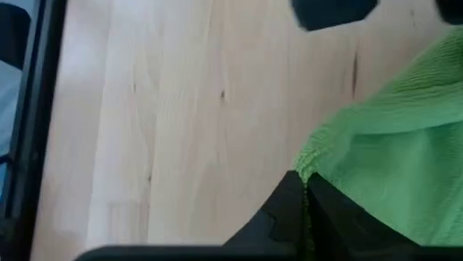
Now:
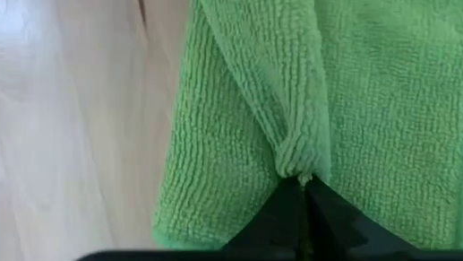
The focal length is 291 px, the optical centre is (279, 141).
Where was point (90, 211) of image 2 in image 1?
hidden
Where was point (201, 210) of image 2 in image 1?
hidden
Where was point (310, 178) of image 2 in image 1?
on the gripper
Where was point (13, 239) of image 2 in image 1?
[205, 222]
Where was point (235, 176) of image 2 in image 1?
hidden
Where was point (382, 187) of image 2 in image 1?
out of view
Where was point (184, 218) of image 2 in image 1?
hidden
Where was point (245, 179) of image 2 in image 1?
hidden
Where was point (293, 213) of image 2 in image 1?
on the gripper
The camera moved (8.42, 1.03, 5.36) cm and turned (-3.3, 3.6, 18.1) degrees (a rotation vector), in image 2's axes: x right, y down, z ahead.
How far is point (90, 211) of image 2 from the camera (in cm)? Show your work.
In image 1: hidden, so can't triangulate
Estimated depth ≈ 13.0 cm
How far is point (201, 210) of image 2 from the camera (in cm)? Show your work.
In image 1: hidden, so can't triangulate
Estimated depth ≈ 11.1 cm
